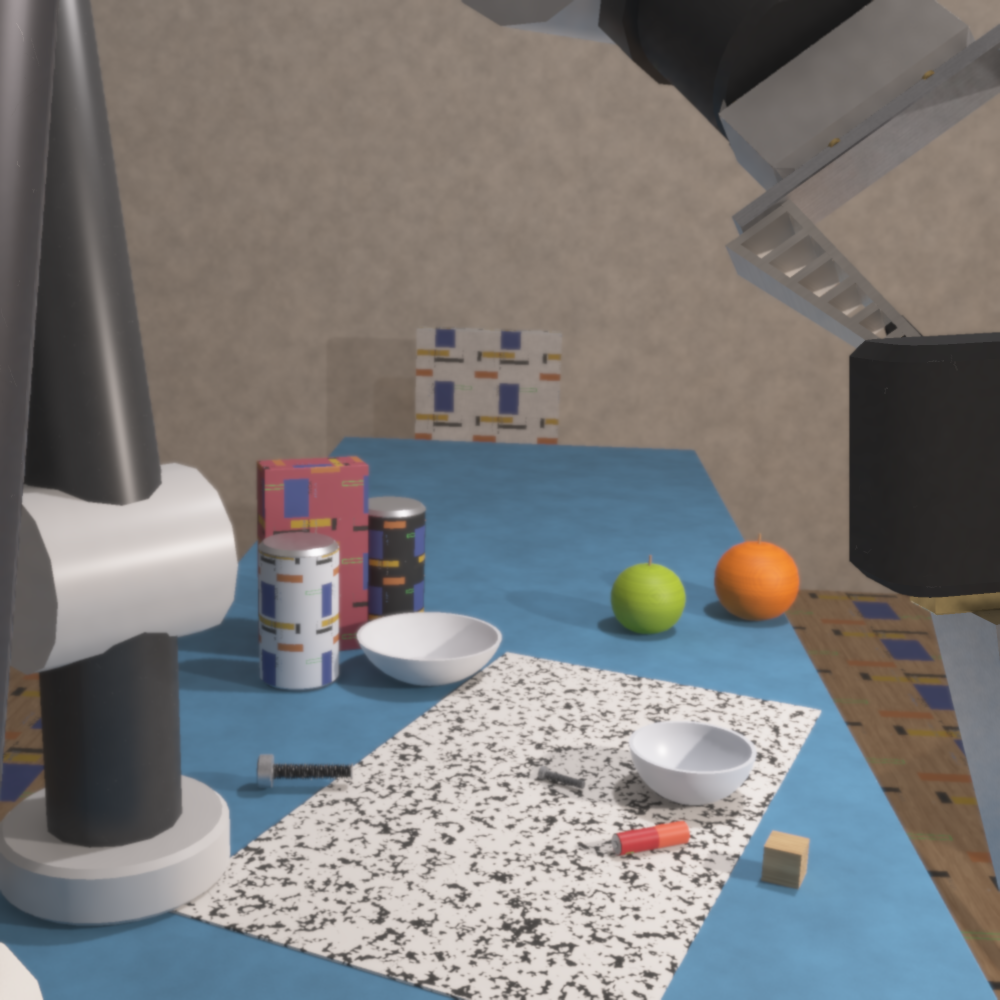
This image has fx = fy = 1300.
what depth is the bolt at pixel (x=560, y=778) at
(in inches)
36.2 inches
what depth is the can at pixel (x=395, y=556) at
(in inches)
47.1 inches
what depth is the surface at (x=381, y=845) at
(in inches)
32.7 inches
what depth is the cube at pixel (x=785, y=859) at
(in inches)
31.3 inches
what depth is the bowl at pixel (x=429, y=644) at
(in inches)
45.9 inches
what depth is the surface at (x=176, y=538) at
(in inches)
28.5 inches
